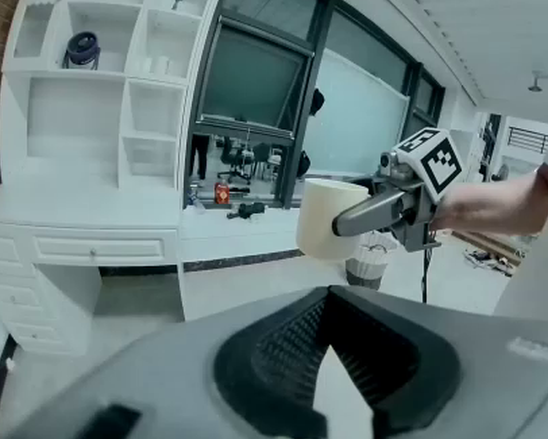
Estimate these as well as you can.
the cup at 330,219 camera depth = 222mm
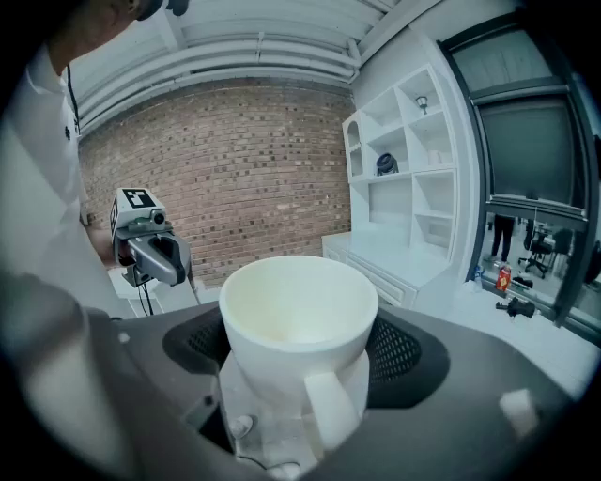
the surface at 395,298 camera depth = 593mm
